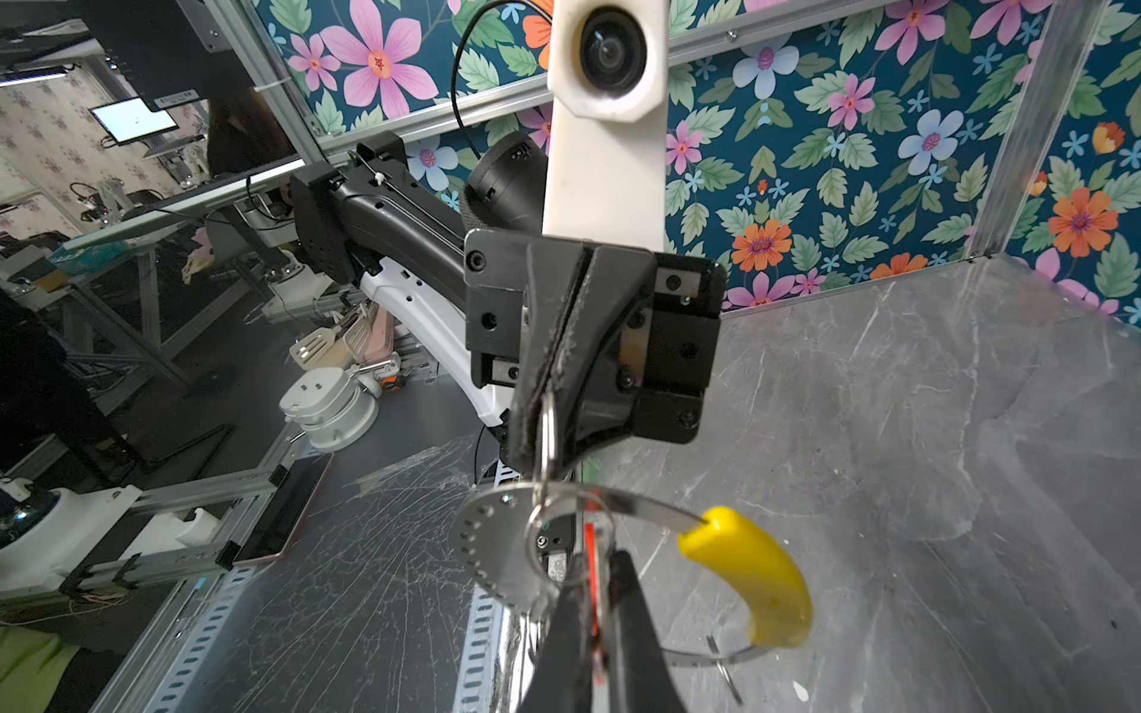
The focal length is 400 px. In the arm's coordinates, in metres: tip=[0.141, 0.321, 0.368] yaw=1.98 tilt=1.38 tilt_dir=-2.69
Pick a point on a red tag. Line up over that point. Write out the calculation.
Red tag: at (591, 557)
Where the gripper would land: (593, 572)
Error right in the picture ≈ 0.001 m
Error up in the picture ≈ -0.002 m
Picture right, in the arm's axes = (cos(yaw), sin(yaw)) = (cos(1.98), sin(1.98)) = (-0.398, 0.917)
Picture up, in the arm's axes = (-sin(yaw), cos(yaw)) = (-0.917, -0.398)
Move = error right × picture right + error up × picture up = 0.001 × (-0.398, 0.917) + (-0.002) × (-0.917, -0.398) = (0.001, 0.002) m
New position = tip + move = (0.141, 0.321) + (0.001, 0.002) = (0.142, 0.323) m
Length of the move = √(0.001² + 0.002²) = 0.002 m
Lined up already (within 0.02 m)? 0.002 < 0.02, so yes
